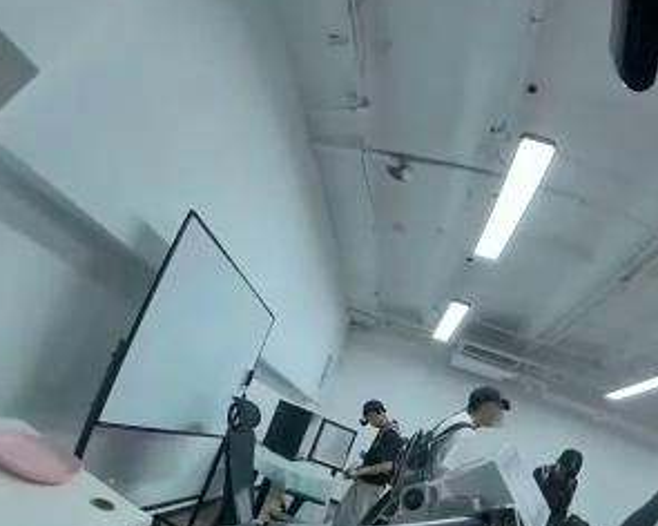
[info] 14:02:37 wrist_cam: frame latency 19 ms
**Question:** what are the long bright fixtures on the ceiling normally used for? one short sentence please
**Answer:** they're used to light up the room.

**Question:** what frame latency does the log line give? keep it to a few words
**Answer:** 19 ms

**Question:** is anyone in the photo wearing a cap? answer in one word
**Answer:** yes

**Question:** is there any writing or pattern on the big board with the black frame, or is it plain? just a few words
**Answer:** plain white, no visible writing

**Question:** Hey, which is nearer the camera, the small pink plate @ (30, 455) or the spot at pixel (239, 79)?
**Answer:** The small pink plate @ (30, 455), by the look of it.

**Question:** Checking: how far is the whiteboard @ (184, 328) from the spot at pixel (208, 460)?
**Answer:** Best guess: 5.5 feet.

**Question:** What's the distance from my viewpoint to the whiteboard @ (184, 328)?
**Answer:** Looks like 4.5 feet.

